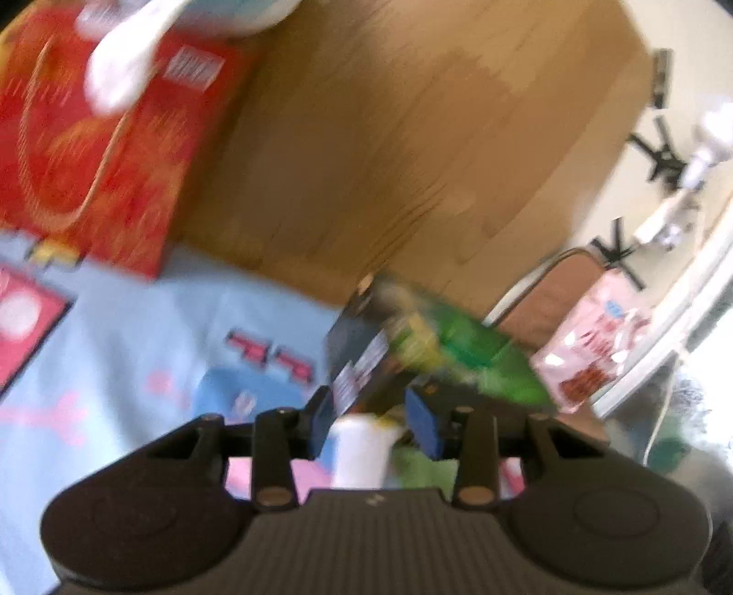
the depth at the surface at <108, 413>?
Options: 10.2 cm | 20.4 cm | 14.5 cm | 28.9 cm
14.5 cm

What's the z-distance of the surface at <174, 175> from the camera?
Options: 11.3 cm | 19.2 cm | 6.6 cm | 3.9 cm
19.2 cm

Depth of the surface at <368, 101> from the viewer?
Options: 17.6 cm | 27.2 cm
27.2 cm

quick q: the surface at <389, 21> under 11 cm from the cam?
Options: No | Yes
No

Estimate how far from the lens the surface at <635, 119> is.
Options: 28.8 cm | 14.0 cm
28.8 cm

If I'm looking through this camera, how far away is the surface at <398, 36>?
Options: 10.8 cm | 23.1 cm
23.1 cm

